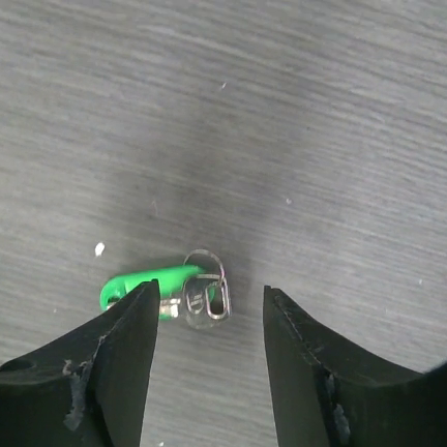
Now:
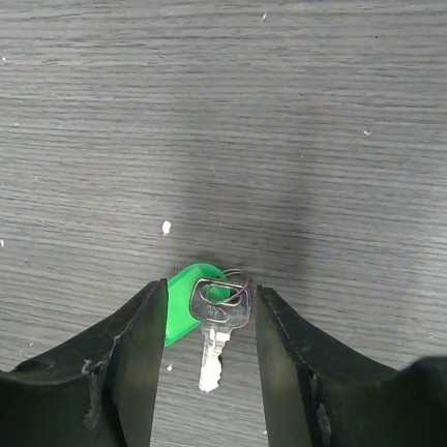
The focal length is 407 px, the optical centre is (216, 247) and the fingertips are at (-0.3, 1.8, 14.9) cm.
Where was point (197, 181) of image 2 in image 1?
[137, 212]
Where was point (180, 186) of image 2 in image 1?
[120, 214]
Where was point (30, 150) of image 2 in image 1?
out of view
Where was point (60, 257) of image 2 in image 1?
out of view
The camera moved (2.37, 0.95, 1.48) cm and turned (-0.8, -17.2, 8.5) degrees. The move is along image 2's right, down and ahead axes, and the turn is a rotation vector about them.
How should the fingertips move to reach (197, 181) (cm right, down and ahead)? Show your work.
Match in image 1: (137, 212)
Lens distortion: small
Corrected for the turn = (137, 212) rotated by (0.8, 17.2, -8.5) degrees = (255, 210)
Shift in x = 255 − 197 = 58 px
Pixels from centre = 255 − 216 = 39 px
Depth = (focal length × move right − pixels from centre × move ahead) / shift = (407 × 2.37 − 39 × 1.48) / 58 = (964.59 − 57.72) / 58 = 906.87 / 58 = 15.6 cm
Right of the camera = (x − centre x) × depth / focal length = (197 − 216) × 15.6 / 407 = -0.7 cm
Down from the camera = (y − centre y) × depth / focal length = (181 − 247) × 15.6 / 407 = -2.5 cm
Offset = (right, down, depth) − fingertips = (-0.7, -2.5, 15.6) − (-0.3, 1.8, 14.9) = (-0.4, -4.3, 0.7) cm
Between the fingers? no
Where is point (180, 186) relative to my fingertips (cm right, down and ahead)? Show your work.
Match in image 1: (120, 214)
Lens distortion: small
Corrected for the turn = (120, 214) rotated by (0.8, 17.2, -8.5) degrees = (239, 214)
Shift in x = 239 − 180 = 59 px
Pixels from centre = 239 − 216 = 23 px
Depth = (focal length × move right − pixels from centre × move ahead) / shift = (407 × 2.37 − 23 × 1.48) / 59 = (964.59 − 34.04) / 59 = 930.55 / 59 = 15.8 cm
Right of the camera = (x − centre x) × depth / focal length = (180 − 216) × 15.8 / 407 = -1.4 cm
Down from the camera = (y − centre y) × depth / focal length = (186 − 247) × 15.8 / 407 = -2.4 cm
Offset = (right, down, depth) − fingertips = (-1.4, -2.4, 15.8) − (-0.3, 1.8, 14.9) = (-1.1, -4.2, 0.9) cm
Between the fingers? no
